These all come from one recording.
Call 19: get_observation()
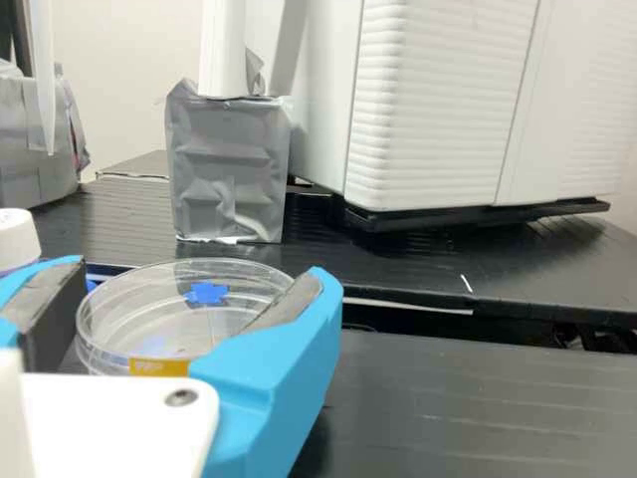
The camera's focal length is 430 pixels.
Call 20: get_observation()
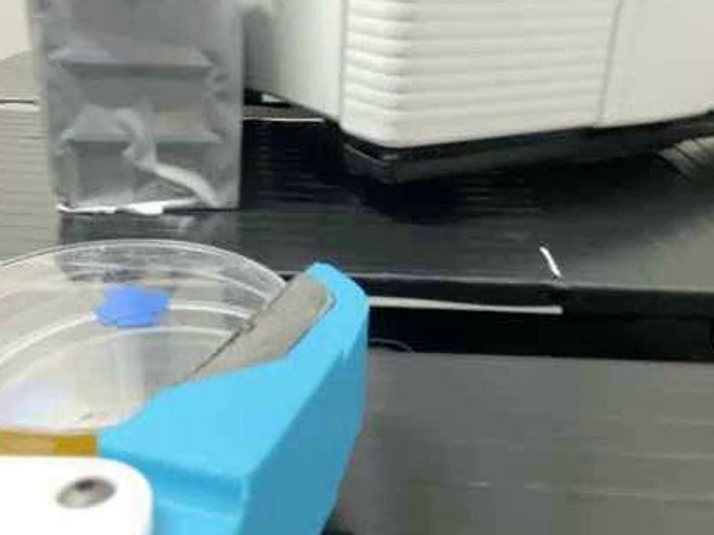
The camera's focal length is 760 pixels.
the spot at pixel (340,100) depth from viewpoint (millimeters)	355
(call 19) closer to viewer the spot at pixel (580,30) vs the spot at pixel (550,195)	spot at pixel (580,30)
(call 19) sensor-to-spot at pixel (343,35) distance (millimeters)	331
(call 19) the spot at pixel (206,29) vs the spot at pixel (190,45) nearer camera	spot at pixel (206,29)
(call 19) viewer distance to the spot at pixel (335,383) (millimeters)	182
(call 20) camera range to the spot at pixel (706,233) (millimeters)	356
